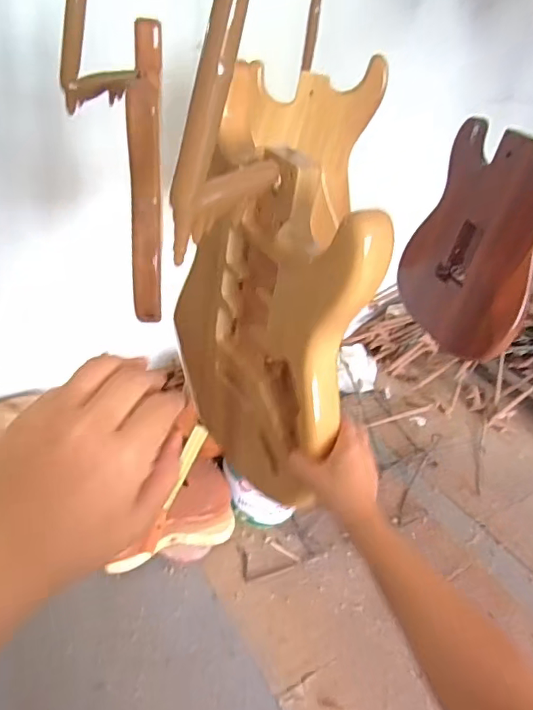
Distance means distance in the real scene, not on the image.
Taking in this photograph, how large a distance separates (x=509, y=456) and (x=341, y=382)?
2.397 ft

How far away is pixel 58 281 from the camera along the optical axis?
1.48 metres

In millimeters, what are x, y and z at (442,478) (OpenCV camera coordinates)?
(652, 459, 1920)

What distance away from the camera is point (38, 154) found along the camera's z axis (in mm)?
1294

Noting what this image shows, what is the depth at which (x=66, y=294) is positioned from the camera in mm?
1512

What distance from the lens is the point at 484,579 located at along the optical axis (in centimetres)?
155.5

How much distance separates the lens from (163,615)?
1399 mm

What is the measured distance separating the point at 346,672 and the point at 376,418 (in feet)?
3.31

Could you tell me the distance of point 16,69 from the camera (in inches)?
46.26

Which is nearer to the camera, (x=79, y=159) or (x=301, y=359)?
(x=301, y=359)

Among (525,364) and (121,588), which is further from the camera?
(525,364)

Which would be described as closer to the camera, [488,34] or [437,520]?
[437,520]

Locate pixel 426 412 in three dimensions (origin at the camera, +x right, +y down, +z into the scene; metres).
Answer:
(0.681, 0.245, 2.206)

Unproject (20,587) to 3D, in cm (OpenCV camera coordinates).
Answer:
(-10.5, 9.9, 22.0)

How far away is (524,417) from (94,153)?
1.96 m

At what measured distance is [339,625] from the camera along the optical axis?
1.39 m

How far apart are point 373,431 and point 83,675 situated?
1.29 metres

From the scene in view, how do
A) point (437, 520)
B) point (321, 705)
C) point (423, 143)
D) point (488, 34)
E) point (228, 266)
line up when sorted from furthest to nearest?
point (423, 143) > point (488, 34) > point (437, 520) > point (321, 705) > point (228, 266)

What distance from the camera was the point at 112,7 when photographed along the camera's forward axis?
149.9 cm

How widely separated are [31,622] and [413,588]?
117.1cm

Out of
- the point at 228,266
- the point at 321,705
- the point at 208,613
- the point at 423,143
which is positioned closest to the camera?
the point at 228,266

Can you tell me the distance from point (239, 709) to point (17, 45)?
5.272 feet

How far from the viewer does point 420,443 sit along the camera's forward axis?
2068mm
